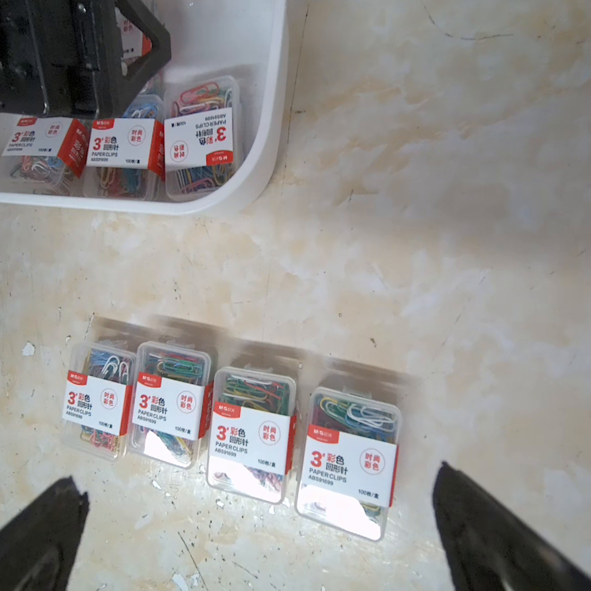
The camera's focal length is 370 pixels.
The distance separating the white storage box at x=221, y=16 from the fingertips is 28.6 centimetres.
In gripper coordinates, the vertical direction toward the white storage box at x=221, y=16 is up.
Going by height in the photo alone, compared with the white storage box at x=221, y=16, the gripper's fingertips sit lower.
